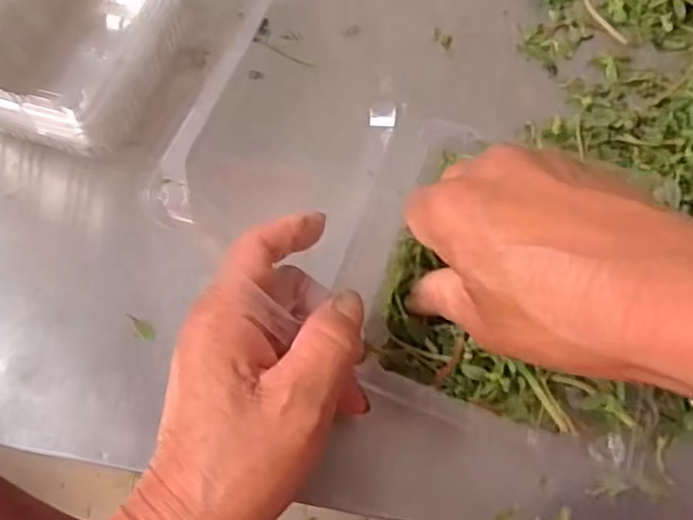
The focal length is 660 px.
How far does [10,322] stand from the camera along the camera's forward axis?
0.978 ft

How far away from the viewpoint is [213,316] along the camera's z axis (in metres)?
0.240

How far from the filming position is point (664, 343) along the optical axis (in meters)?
0.200

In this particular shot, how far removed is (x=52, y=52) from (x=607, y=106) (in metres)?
0.309

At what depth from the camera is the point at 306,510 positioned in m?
1.036

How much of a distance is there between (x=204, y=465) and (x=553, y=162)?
0.163 meters

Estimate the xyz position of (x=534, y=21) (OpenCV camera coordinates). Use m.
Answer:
(0.109, -0.143, 0.401)

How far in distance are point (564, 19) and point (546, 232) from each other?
23.6 centimetres

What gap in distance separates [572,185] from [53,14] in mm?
289

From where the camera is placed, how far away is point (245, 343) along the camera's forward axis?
238mm

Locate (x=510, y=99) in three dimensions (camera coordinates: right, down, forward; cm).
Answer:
(8.9, -9.1, 37.9)

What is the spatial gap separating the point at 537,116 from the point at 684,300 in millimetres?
199

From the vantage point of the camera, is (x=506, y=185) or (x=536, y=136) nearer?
(x=506, y=185)

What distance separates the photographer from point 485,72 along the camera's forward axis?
15.21 inches

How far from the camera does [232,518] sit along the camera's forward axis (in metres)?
0.222

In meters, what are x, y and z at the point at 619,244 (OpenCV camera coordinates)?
(0.079, -0.006, 0.211)

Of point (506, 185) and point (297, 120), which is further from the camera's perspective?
point (297, 120)

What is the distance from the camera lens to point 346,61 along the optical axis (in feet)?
1.250

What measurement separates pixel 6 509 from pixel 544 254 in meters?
0.258

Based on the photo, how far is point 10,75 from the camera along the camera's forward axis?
1.057 feet
